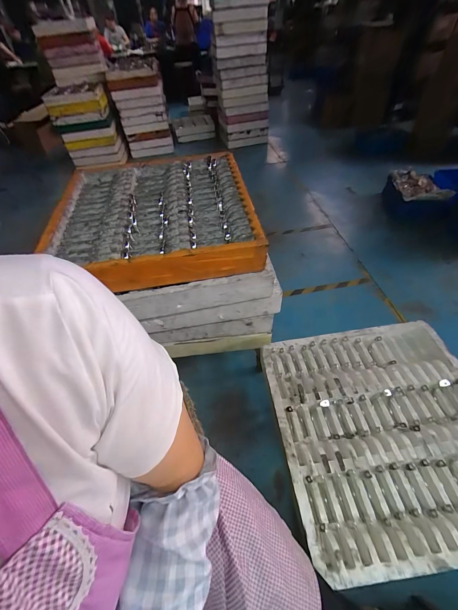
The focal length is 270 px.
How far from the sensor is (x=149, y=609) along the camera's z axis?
243 mm

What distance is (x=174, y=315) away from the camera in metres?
0.747

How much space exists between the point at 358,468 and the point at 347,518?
10.2 cm

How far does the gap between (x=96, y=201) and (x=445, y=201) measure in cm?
258.1

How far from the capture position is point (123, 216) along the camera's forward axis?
2.446 feet

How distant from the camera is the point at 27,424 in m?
0.155

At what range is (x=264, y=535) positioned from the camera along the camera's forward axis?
0.445m

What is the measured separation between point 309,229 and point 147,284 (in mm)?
2044

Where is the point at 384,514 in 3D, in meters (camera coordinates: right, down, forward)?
(0.335, 0.452, 0.582)

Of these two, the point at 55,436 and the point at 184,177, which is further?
the point at 184,177

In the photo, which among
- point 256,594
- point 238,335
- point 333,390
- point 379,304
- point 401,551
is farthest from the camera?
point 379,304

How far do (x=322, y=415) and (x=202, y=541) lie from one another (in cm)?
54.2

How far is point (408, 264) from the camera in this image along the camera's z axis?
207.2 centimetres

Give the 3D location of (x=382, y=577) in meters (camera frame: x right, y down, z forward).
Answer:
(0.290, 0.515, 0.508)

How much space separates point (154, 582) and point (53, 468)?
7.55 inches

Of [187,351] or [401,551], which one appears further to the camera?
[187,351]

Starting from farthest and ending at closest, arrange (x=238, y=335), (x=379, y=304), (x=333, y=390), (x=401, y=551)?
(x=379, y=304) → (x=238, y=335) → (x=333, y=390) → (x=401, y=551)

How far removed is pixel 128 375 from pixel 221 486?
370 millimetres

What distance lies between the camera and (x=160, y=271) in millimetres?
626

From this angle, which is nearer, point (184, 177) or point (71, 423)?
point (71, 423)

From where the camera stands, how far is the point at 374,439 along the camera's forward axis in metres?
0.664

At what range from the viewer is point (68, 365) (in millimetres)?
158

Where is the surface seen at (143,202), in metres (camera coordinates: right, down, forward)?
(-0.263, -0.316, 0.831)
